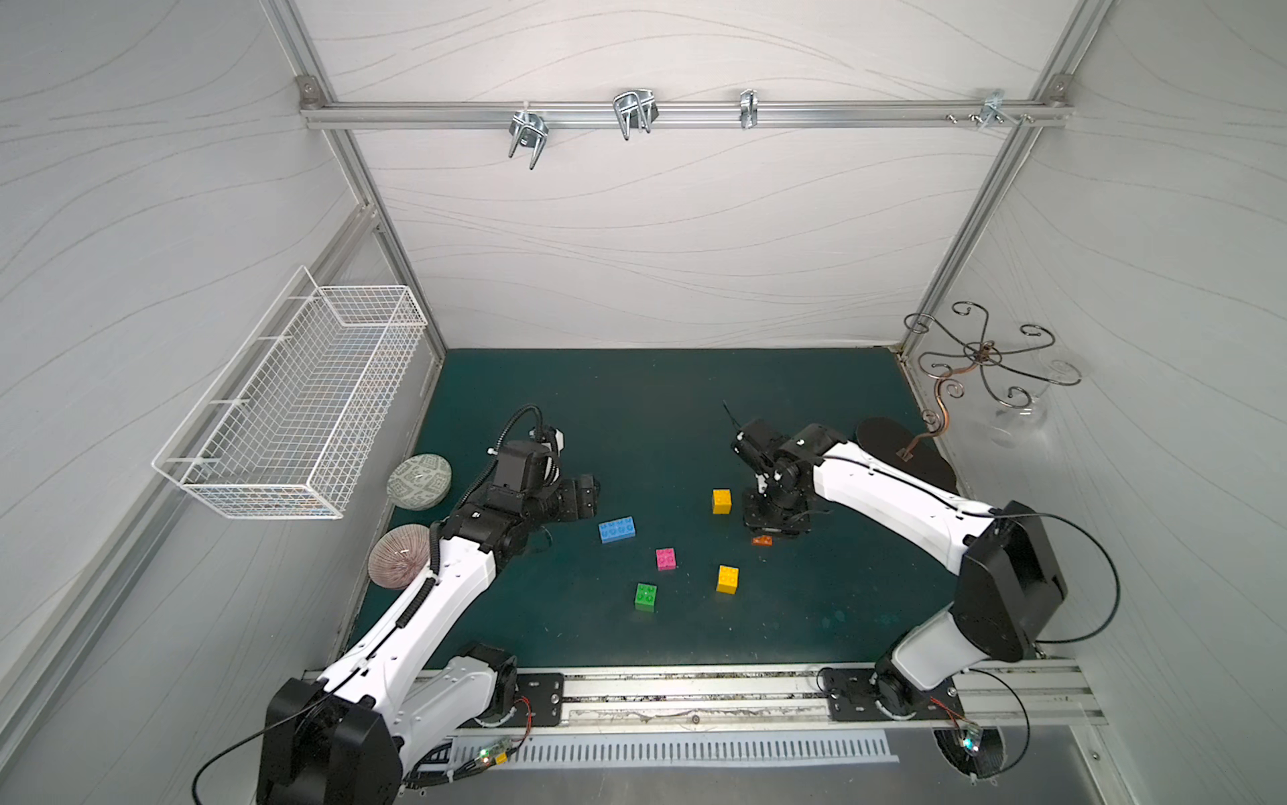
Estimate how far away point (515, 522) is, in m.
0.590
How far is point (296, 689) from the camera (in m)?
0.407
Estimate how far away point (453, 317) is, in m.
1.179
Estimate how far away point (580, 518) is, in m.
0.735
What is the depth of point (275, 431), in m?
0.685
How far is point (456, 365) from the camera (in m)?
1.213
